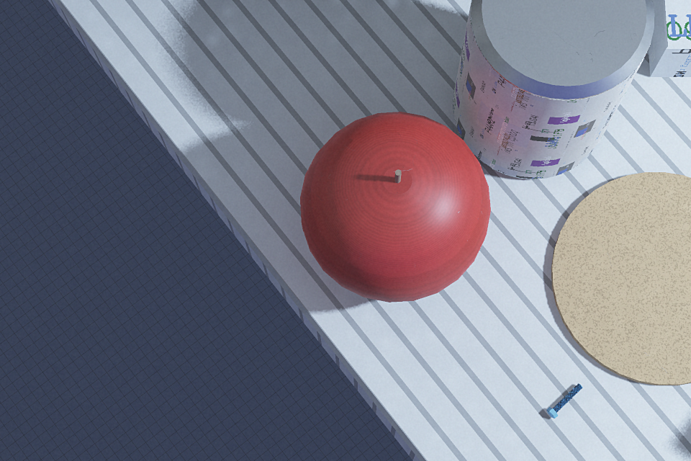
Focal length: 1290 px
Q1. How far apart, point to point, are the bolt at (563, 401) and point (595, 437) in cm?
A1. 2.1

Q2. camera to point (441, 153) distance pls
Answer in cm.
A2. 54.0

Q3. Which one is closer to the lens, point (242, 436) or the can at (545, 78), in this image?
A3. can at (545, 78)

